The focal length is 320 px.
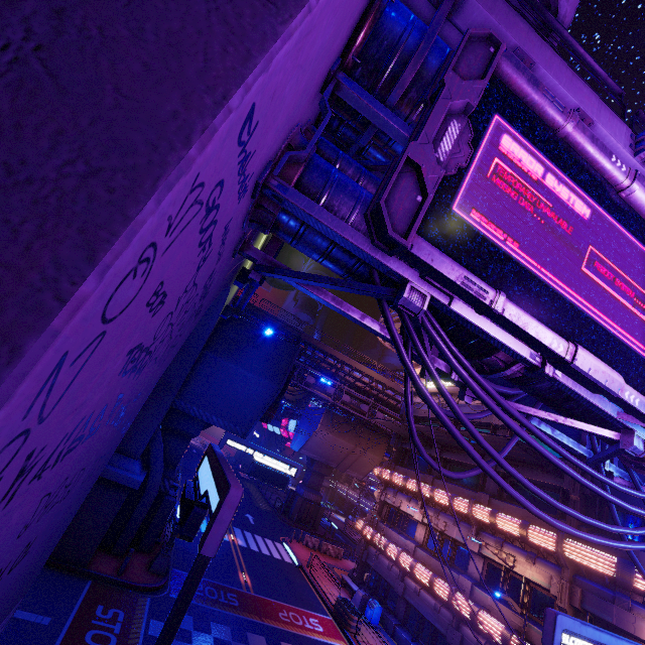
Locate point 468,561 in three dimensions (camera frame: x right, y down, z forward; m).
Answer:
(8.90, 14.64, 19.72)

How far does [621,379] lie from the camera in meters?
4.34

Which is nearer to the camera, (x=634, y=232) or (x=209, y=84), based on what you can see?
(x=209, y=84)

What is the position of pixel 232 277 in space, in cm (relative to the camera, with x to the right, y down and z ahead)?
(-246, -123, 881)

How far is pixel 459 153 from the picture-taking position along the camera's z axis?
3904 mm

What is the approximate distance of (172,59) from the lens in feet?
5.27

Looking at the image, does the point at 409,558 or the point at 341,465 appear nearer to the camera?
the point at 409,558

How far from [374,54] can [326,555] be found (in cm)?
3803

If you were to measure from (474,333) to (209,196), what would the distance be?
4693mm

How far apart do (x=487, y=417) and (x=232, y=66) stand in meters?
25.7

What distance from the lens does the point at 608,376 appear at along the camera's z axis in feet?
14.0

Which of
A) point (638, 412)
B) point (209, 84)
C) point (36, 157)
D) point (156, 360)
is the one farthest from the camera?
point (638, 412)

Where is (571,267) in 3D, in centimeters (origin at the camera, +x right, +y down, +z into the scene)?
(342, -75, 443)

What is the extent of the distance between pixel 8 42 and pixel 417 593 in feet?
91.0

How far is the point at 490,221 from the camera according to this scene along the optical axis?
4.03 meters

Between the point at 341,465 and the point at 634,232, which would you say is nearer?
the point at 634,232

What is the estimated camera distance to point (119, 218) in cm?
137

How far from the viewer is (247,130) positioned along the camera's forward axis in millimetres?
2180

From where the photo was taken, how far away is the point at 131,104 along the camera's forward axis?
1483 mm

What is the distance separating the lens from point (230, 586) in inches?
730

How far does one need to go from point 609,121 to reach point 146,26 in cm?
767

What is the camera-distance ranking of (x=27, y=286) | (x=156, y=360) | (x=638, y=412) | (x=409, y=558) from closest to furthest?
(x=27, y=286) → (x=156, y=360) → (x=638, y=412) → (x=409, y=558)

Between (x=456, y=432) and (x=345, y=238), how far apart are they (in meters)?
3.30
